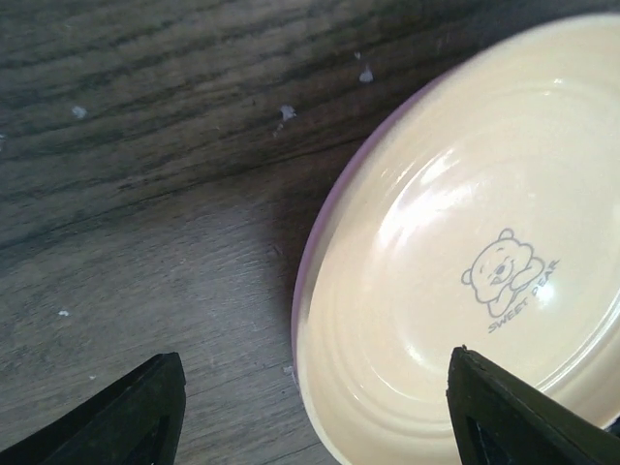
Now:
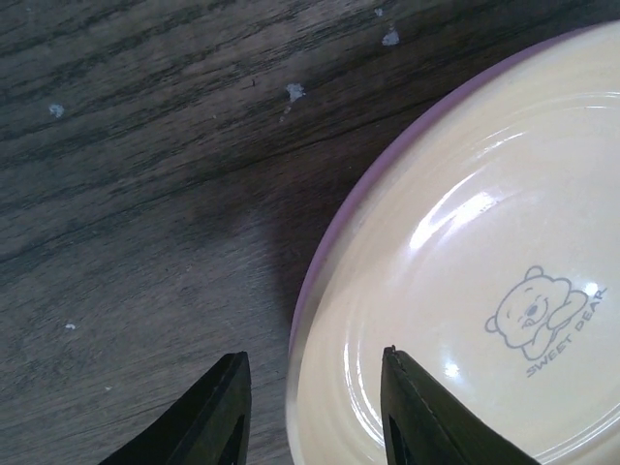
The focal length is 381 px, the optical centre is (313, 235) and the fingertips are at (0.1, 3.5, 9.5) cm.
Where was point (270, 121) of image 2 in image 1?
[265, 135]
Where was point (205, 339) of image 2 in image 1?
[192, 329]
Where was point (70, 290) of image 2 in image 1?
[68, 277]
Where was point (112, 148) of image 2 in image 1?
[126, 148]
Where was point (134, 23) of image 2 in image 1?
[157, 45]
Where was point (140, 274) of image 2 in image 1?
[137, 265]
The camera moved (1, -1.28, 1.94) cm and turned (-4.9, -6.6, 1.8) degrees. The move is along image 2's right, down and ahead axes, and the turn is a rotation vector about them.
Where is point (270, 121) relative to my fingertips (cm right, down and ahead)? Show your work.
Match in image 1: (265, 135)
Lens distortion: small
Corrected for the turn = (265, 135) rotated by (4.9, 6.6, -1.8) degrees = (305, 101)
Parallax in x = 305 - 270 = 35 px
Pixels from centre = 305 - 313 = -8 px
Depth = (focal length · move right - pixels from centre · move ahead) / parallax = (381 · 1 - (-8) · 1.94) / 35 = (381 - (-15.52)) / 35 = 396.52 / 35 = 11.3 cm
Right of the camera = (x - centre x) · depth / focal length = (270 - 313) · 11.3 / 381 = -1.3 cm
Down from the camera = (y - centre y) · depth / focal length = (121 - 235) · 11.3 / 381 = -3.4 cm
Offset = (right, down, depth) - fingertips = (-1.3, -3.4, 11.3) - (0.1, 3.5, 9.5) = (-1.4, -6.9, 1.8) cm
If I closed now, would that point be between the fingertips? no
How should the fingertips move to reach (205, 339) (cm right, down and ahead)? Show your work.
Match in image 1: (192, 329)
Lens distortion: small
Corrected for the turn = (192, 329) rotated by (4.9, 6.6, -1.8) degrees = (243, 296)
Parallax in y = 296 - 339 = -43 px
Pixels from centre = 296 - 235 = 61 px
Depth = (focal length · move down - pixels from centre · move ahead) / parallax = (381 · (-1.28) - 61 · 1.94) / (-43) = (-487.68 - 118.34) / (-43) = -606.02 / (-43) = 14.1 cm
Right of the camera = (x - centre x) · depth / focal length = (205 - 313) · 14.1 / 381 = -4.0 cm
Down from the camera = (y - centre y) · depth / focal length = (339 - 235) · 14.1 / 381 = 3.8 cm
Offset = (right, down, depth) - fingertips = (-4.0, 3.8, 14.1) - (0.1, 3.5, 9.5) = (-4.1, 0.3, 4.6) cm
If I closed now, would that point be between the fingertips? no
